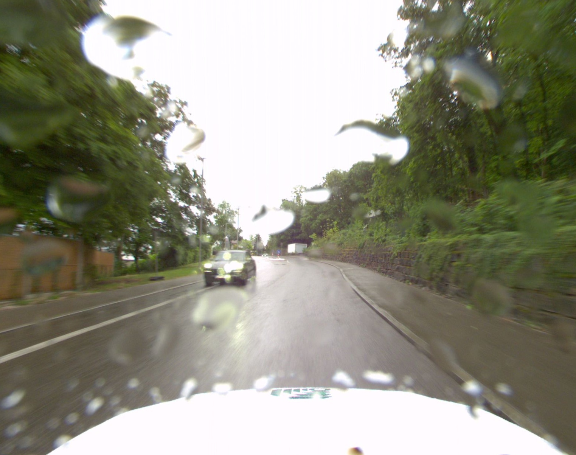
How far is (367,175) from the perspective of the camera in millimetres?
78534

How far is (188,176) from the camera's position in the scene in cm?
3341

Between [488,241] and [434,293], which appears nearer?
[488,241]

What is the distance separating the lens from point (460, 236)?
39.4 ft

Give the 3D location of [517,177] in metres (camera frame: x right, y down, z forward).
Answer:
(16.58, -3.55, 26.35)

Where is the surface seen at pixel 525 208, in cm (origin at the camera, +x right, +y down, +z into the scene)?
(575, -43, 879)

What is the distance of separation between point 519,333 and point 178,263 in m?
33.2

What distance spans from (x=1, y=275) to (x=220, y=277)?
8655 millimetres

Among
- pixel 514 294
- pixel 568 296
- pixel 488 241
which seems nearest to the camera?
pixel 568 296

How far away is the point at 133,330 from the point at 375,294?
7.98 m

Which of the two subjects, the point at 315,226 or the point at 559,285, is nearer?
the point at 559,285

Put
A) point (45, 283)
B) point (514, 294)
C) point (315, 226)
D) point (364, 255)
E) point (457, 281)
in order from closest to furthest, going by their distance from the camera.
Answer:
point (514, 294) → point (457, 281) → point (45, 283) → point (364, 255) → point (315, 226)

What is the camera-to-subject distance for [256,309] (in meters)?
9.80

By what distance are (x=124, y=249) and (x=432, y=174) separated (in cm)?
2760

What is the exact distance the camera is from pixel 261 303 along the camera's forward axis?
1137 cm

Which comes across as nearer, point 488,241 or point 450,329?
point 450,329

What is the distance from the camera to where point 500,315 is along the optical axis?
7831 millimetres

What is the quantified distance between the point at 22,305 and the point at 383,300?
9976mm

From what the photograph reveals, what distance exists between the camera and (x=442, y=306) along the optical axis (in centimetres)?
943

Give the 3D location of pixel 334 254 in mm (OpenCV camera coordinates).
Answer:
(6926, 4005, 54251)

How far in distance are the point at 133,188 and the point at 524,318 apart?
14.7 metres

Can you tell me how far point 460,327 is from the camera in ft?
22.4

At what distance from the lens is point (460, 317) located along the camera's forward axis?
7895mm
